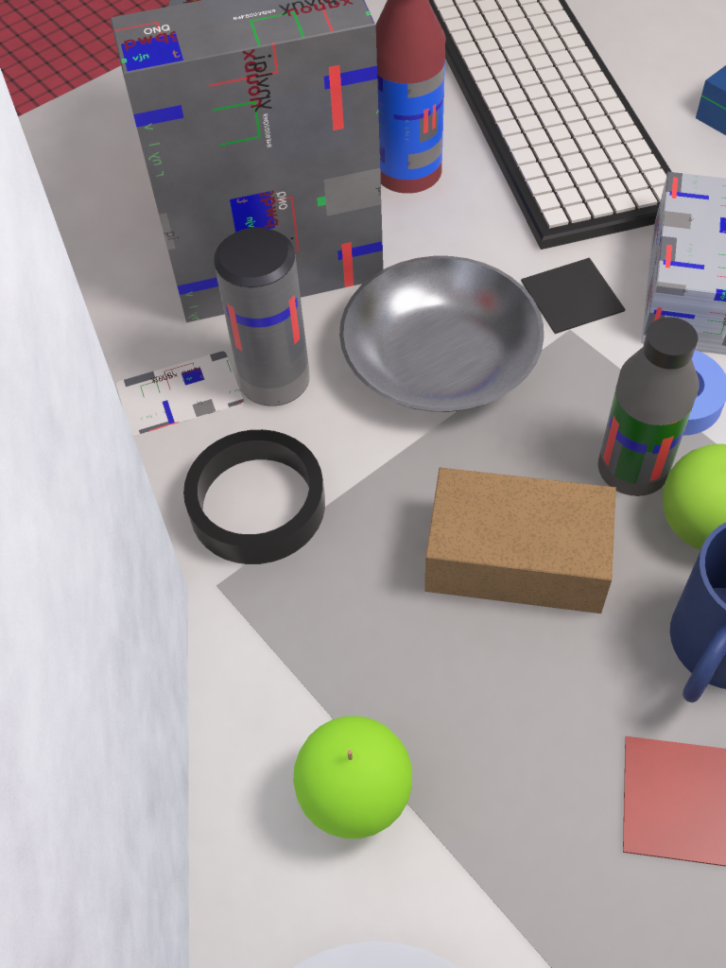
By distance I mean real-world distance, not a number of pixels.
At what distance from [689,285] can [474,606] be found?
278mm

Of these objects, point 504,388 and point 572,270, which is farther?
point 572,270

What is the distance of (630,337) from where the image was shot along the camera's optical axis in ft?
2.767

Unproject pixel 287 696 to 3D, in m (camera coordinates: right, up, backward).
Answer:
(-0.047, -0.133, -0.695)

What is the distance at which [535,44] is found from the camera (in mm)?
1015

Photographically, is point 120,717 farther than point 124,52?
No

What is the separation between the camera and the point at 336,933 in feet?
2.025

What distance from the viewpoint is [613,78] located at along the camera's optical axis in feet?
3.244

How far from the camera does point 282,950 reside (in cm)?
61.3

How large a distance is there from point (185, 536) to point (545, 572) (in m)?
0.247

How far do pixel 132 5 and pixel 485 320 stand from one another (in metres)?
2.051

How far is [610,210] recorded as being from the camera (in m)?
0.895

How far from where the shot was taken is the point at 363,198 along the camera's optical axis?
2.656 ft

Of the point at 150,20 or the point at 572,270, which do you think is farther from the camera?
the point at 572,270

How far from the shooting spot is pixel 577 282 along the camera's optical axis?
873 mm

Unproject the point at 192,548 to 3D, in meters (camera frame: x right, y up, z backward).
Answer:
(-0.116, -0.044, -0.756)

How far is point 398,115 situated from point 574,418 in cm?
28.1
